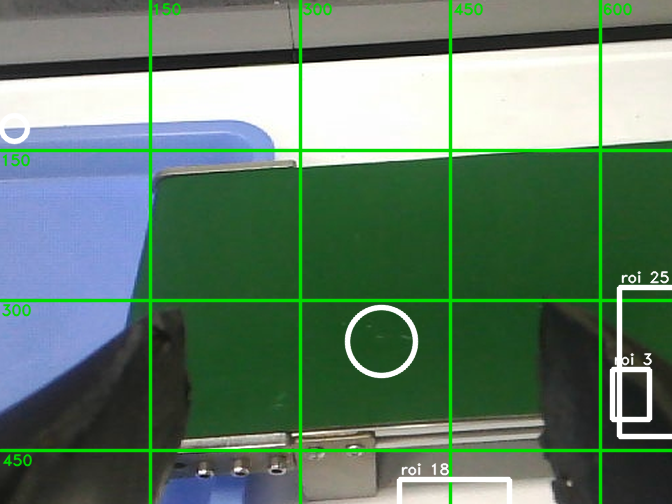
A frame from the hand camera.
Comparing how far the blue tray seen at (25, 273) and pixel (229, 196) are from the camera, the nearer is pixel (229, 196).
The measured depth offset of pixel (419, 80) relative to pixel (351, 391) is 21.3 centimeters.
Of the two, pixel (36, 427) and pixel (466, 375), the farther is pixel (466, 375).
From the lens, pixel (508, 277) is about 30.2 centimeters away.
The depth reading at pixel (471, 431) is 26.7 centimeters.
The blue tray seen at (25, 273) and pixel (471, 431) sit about 27.8 centimeters from each other.
